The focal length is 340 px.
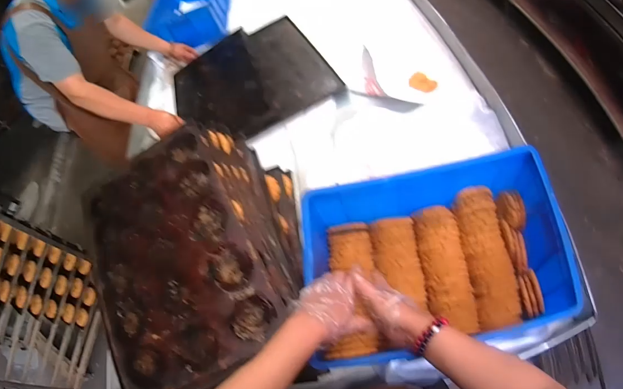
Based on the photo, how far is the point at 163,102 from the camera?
1279 mm

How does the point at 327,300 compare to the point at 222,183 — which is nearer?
the point at 327,300

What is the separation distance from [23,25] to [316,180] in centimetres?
99.2

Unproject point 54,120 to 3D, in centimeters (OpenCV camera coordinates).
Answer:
(-97.6, -28.7, 102.4)

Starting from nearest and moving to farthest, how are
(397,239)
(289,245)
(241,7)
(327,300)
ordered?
(327,300)
(397,239)
(289,245)
(241,7)

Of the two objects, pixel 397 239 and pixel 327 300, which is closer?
pixel 327 300

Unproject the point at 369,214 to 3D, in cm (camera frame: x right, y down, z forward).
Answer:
(13.3, 4.6, 77.4)

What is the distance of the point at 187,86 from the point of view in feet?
4.31

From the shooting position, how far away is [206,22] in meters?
1.36

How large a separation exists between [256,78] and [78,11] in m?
0.72

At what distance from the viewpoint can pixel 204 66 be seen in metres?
1.33

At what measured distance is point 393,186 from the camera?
2.293 ft

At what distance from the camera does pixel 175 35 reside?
1.31 meters

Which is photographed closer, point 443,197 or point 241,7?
point 443,197

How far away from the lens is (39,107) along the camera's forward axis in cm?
97.3

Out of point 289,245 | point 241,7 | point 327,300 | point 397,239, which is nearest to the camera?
point 327,300

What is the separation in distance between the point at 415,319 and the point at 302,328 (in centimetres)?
17.3

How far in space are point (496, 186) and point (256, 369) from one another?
2.096ft

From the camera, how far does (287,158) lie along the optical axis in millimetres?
1015

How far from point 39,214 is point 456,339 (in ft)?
8.76

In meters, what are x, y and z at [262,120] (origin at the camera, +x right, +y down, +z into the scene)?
(-0.158, -0.240, 1.087)

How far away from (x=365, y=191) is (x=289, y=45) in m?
0.80

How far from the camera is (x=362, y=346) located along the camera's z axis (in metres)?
0.55
